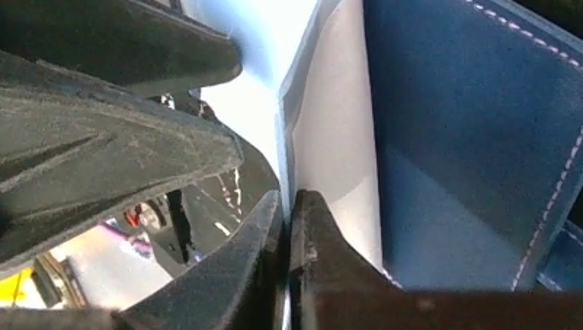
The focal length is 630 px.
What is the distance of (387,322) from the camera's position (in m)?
0.033

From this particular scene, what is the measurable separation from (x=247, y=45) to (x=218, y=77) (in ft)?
0.059

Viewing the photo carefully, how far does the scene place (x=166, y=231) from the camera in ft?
1.279

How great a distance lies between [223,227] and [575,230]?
0.214 m

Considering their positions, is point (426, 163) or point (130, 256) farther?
point (130, 256)

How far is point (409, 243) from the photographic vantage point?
198 mm

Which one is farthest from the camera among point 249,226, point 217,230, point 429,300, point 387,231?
point 217,230

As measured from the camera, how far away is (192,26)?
0.659 ft

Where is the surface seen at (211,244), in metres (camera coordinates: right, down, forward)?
(-0.045, 0.045, 0.365)

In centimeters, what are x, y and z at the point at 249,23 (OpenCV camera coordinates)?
(-1.3, -4.4, 19.3)

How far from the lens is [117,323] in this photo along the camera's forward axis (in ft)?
0.114

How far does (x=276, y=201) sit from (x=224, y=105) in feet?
0.357

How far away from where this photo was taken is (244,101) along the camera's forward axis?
222 mm

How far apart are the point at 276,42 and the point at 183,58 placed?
0.037 meters

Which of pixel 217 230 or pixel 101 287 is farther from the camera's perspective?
pixel 101 287

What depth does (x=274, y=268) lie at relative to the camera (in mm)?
95

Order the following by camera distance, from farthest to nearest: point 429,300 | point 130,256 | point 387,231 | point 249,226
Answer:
point 130,256 → point 387,231 → point 249,226 → point 429,300

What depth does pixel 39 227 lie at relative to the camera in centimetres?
17.7

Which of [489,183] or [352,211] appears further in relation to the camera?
[352,211]

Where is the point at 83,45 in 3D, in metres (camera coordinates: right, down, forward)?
(-0.066, -0.038, 0.201)

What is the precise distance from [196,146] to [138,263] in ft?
1.171

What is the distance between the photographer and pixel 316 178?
0.185 meters

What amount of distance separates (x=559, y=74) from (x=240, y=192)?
18.1 centimetres
